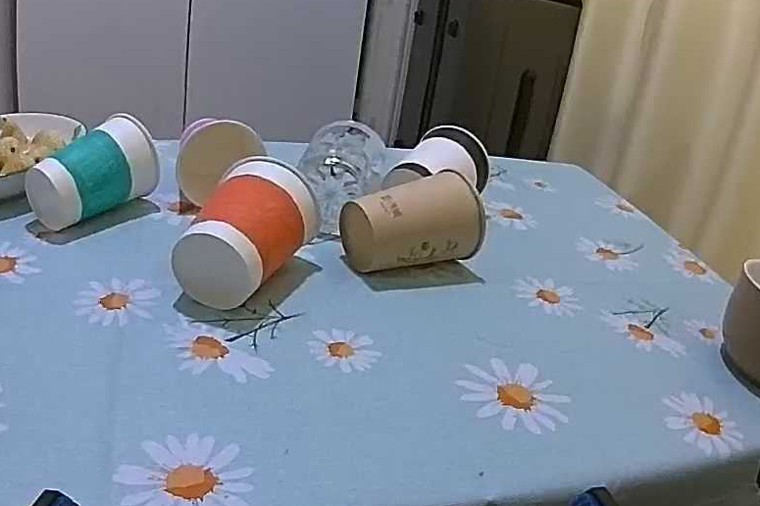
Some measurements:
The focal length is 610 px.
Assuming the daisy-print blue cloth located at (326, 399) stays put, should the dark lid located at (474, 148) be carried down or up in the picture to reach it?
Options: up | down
down
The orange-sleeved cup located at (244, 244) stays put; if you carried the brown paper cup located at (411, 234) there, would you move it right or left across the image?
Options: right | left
left
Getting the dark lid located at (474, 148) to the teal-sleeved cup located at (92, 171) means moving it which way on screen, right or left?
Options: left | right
left
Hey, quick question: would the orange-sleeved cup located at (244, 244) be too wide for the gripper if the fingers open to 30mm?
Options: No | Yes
Yes
